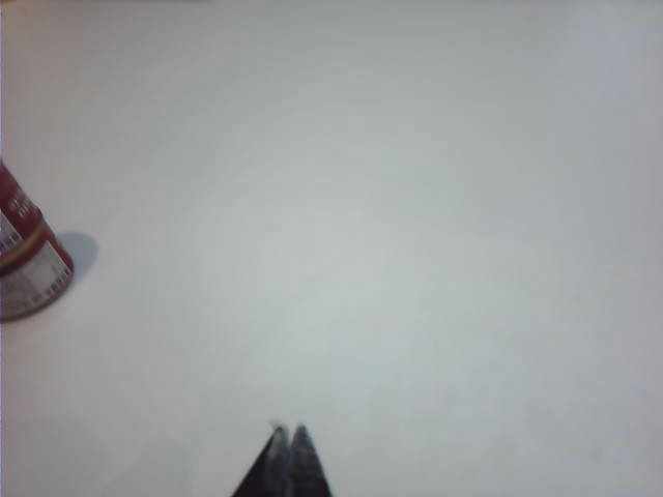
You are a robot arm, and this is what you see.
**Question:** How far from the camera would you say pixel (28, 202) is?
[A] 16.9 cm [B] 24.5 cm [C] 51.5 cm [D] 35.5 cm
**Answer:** [B] 24.5 cm

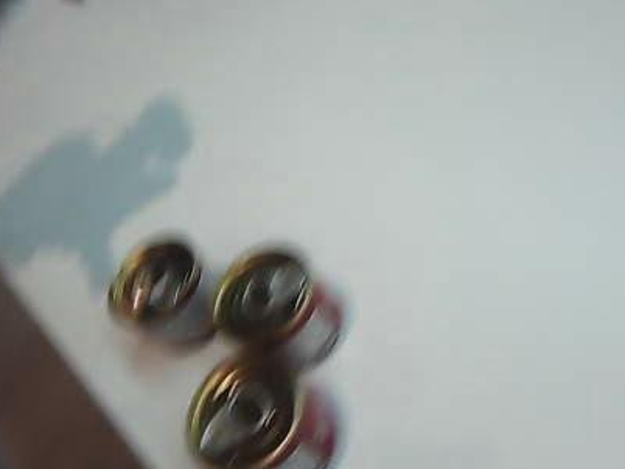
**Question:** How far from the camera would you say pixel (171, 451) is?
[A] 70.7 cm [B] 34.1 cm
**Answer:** [B] 34.1 cm

